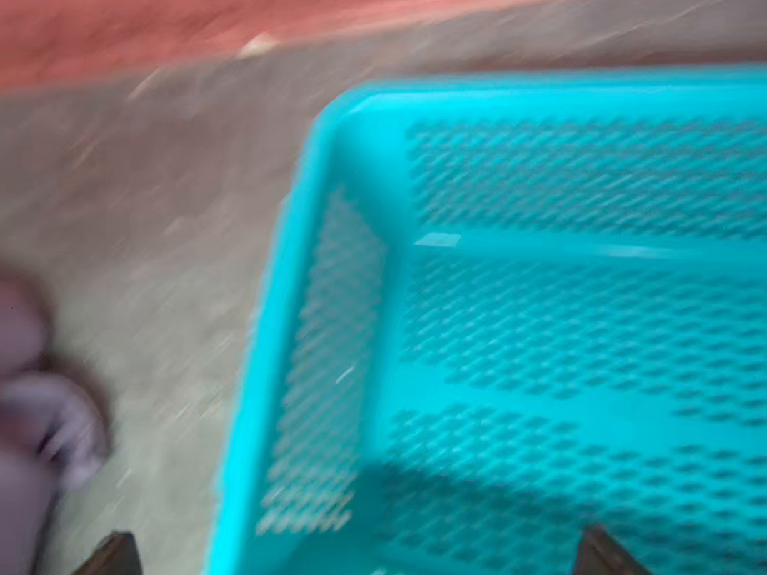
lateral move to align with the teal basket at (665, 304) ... Right 7.3 inches
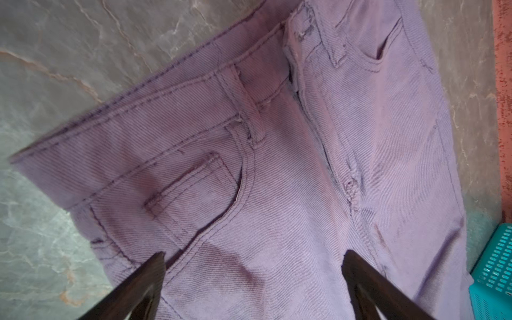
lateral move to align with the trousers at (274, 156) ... Right 0.7 inches
